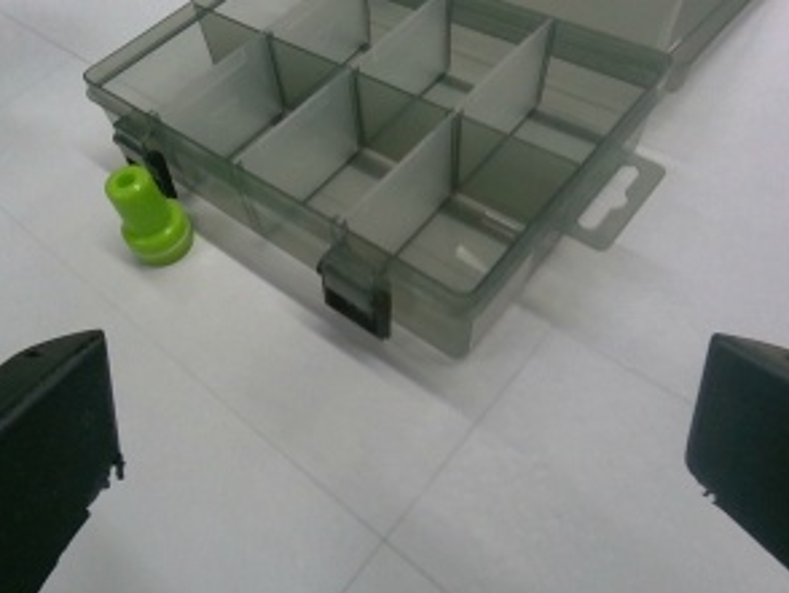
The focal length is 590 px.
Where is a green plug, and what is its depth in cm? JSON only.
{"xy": [154, 221], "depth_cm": 22.5}
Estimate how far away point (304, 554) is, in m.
0.174
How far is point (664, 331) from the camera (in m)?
0.196
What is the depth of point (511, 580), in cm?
16.3
